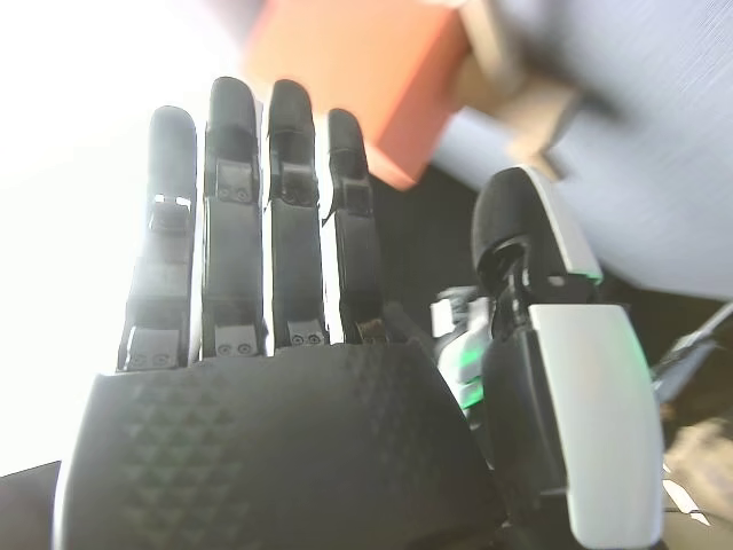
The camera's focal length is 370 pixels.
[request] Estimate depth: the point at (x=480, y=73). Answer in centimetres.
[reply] roughly 21.3 cm
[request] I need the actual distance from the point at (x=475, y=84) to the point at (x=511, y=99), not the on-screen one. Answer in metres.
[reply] roughly 0.024 m
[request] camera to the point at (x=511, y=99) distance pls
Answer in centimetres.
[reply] roughly 21.1 cm
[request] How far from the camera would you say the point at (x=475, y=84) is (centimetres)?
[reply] roughly 21.9 cm
